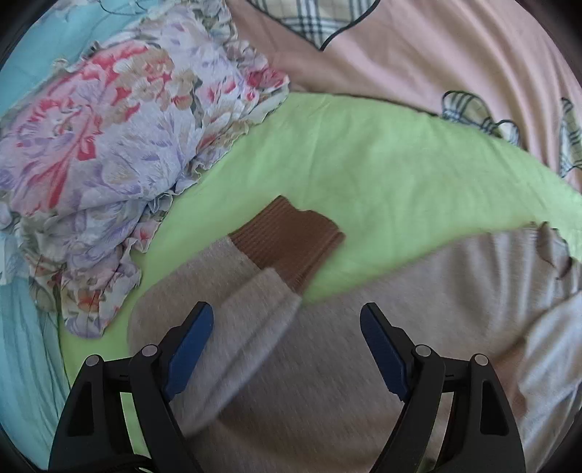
farthest of pixel column 404, row 286 and pixel column 343, row 113 ... Pixel column 343, row 113
pixel column 422, row 261 or pixel column 431, row 341 farther away ... Pixel column 422, row 261
camera range to pixel column 339, row 171 ... 21.1 cm
camera depth of pixel column 115, row 174 ... 14.5 cm
